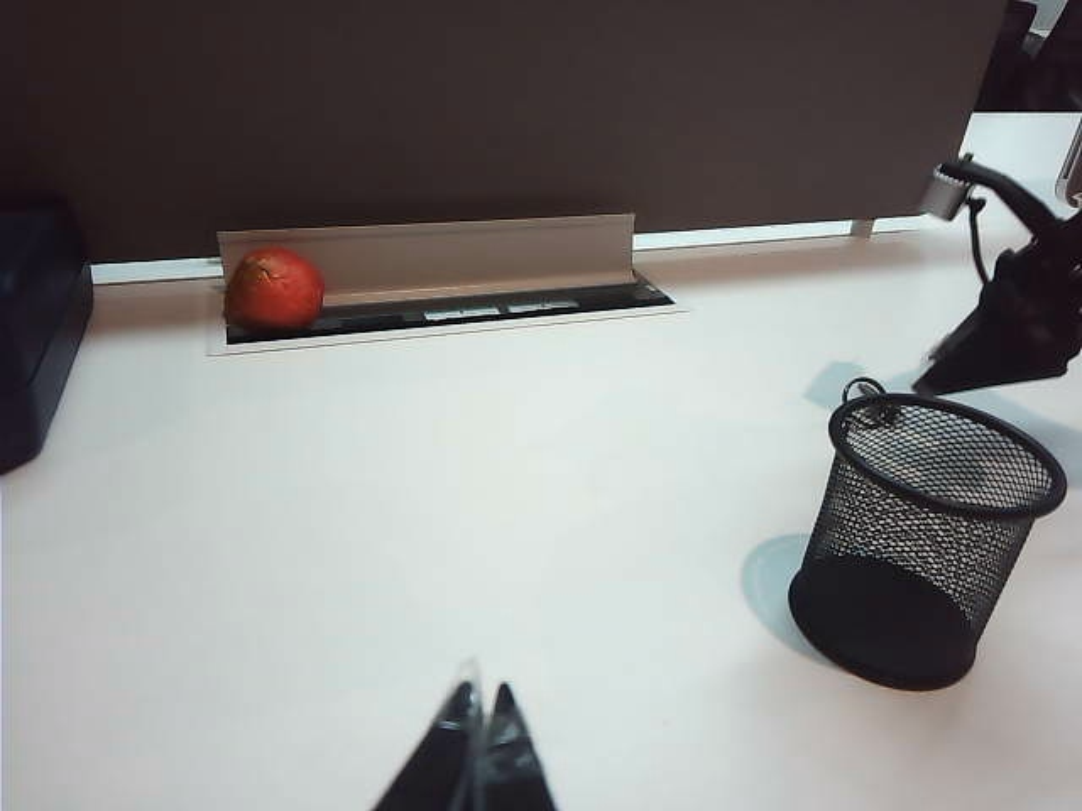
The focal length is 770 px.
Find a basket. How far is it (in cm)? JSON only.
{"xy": [928, 516], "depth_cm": 28.4}
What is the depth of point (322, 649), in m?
0.33
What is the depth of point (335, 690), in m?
0.31
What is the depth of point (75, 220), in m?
0.59
